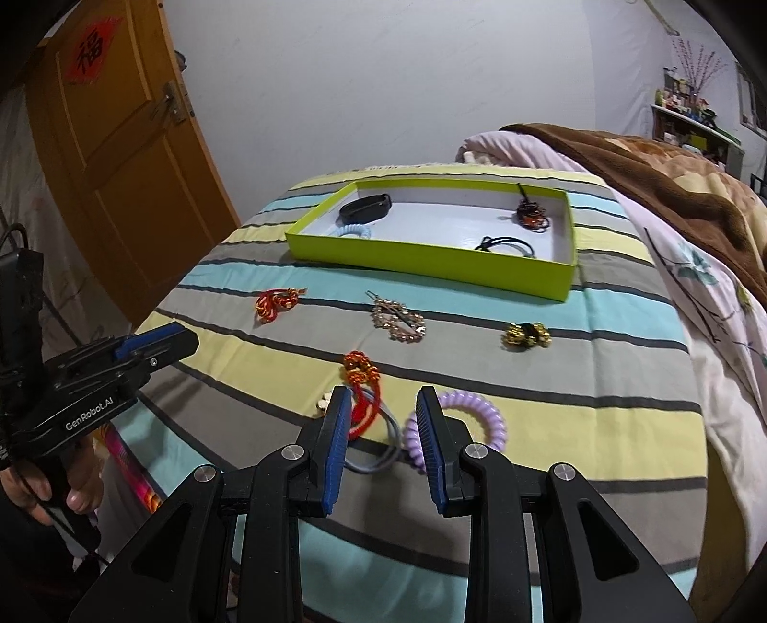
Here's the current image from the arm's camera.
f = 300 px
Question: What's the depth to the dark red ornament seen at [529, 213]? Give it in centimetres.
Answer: ~27 centimetres

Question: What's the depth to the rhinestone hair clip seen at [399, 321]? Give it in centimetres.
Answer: ~22 centimetres

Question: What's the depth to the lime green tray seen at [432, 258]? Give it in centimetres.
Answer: ~23 centimetres

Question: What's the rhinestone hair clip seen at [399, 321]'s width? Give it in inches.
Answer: ~1 inch

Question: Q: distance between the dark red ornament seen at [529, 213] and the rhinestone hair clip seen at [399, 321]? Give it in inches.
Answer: ~7 inches

